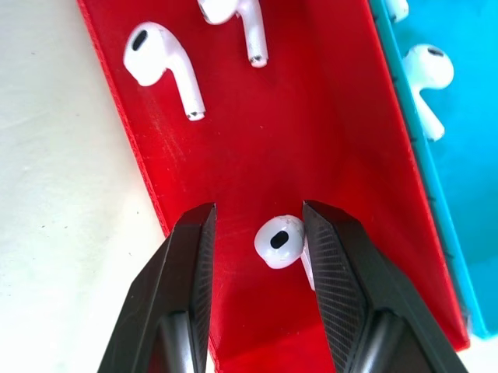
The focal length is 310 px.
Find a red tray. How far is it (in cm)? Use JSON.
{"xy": [308, 126], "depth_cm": 11.9}
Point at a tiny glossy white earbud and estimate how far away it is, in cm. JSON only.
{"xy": [428, 66], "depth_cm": 10.7}
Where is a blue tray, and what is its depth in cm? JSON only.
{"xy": [468, 31], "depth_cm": 12.4}
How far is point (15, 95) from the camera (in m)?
0.114
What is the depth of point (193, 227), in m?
0.076
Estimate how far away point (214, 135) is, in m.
0.117
